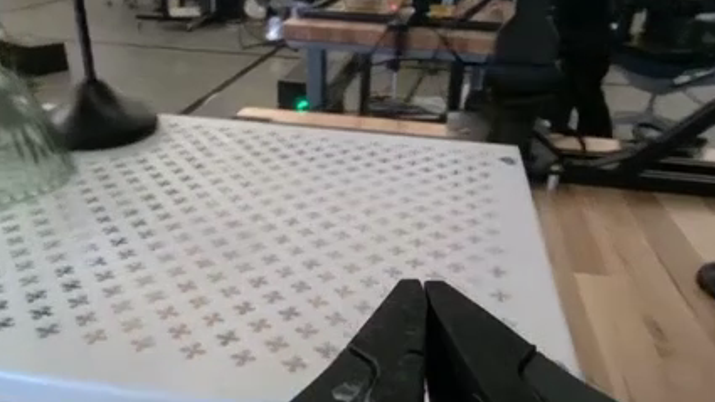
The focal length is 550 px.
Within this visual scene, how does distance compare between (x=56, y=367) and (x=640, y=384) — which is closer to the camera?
(x=56, y=367)

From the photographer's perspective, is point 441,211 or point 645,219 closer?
point 441,211

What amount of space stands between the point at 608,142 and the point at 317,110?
1190 millimetres

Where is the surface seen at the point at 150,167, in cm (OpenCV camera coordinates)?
(-10.8, -1.7, 28.8)

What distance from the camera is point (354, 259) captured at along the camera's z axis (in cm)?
21.5

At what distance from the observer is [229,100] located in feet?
11.11

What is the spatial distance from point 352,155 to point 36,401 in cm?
20.0

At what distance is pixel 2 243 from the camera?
0.22 m

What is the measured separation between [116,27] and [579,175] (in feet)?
16.90

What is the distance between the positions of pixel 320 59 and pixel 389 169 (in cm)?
149.4

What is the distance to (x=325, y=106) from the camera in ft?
6.10

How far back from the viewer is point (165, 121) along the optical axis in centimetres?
35.0

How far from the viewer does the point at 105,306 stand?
0.601ft

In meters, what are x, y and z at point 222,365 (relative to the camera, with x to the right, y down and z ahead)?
(-0.040, 0.049, 0.160)

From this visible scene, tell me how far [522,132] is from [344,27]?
1.13m

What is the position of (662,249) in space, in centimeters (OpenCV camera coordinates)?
(30.1, 4.8, 52.5)

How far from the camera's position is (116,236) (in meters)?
0.22

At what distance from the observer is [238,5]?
514.6 centimetres

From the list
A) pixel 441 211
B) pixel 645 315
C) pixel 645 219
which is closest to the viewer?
pixel 441 211

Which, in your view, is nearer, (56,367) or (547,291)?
(56,367)

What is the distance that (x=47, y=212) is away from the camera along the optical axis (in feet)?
0.79

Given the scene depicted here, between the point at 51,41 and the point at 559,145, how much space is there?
4.05 m

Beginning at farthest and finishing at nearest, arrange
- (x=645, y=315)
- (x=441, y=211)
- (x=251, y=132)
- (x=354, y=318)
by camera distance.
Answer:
1. (x=645, y=315)
2. (x=251, y=132)
3. (x=441, y=211)
4. (x=354, y=318)
